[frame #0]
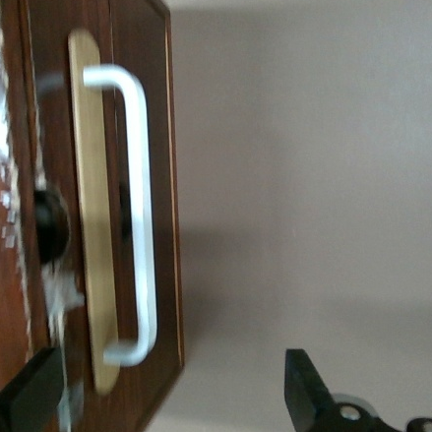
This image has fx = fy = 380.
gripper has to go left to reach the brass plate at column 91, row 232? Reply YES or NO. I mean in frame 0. YES
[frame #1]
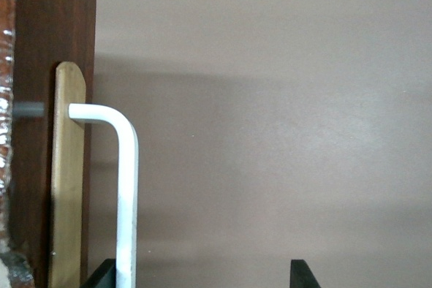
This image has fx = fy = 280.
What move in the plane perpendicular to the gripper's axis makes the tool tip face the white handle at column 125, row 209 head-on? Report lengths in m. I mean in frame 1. left 0.038 m, up 0.044 m
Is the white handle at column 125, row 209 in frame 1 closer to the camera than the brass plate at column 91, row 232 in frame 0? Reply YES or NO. YES
